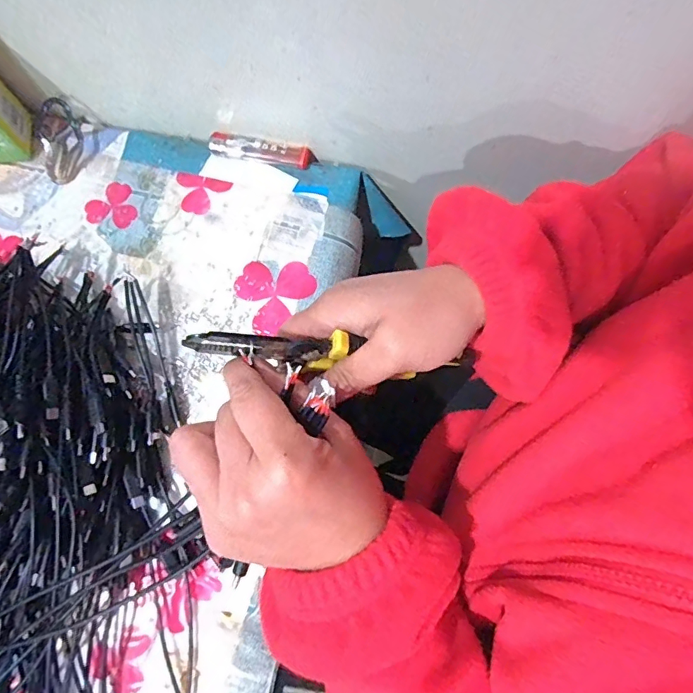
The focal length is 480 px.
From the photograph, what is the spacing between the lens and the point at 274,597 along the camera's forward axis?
261mm

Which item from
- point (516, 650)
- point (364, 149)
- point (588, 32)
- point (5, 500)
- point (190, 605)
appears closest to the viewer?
point (516, 650)

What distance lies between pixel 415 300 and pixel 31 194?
0.35 m

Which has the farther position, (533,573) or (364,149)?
(364,149)

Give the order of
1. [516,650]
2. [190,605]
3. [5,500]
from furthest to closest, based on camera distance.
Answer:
[190,605] > [5,500] > [516,650]

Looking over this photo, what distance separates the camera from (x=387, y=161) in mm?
411

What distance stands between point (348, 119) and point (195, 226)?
149mm

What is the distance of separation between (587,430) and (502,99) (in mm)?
225

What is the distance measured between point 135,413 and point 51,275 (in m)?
0.14

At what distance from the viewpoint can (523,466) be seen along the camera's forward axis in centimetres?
28.7

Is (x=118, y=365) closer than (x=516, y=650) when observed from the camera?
No

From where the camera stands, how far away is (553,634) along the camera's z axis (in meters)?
0.21

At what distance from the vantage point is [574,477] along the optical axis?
0.805ft

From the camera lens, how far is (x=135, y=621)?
33.3 cm

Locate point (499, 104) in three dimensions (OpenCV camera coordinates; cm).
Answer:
(10.5, -16.6, 33.0)

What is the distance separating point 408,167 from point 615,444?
0.922 feet

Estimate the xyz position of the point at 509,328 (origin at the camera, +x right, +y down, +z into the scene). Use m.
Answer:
(0.087, -0.010, 0.258)

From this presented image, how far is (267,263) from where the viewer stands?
1.289 ft

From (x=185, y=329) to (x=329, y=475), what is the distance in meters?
0.21

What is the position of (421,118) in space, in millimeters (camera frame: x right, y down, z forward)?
(55, -167, 353)

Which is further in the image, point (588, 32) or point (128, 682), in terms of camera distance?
point (128, 682)

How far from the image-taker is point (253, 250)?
39.4cm

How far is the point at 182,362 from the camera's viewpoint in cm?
37.3
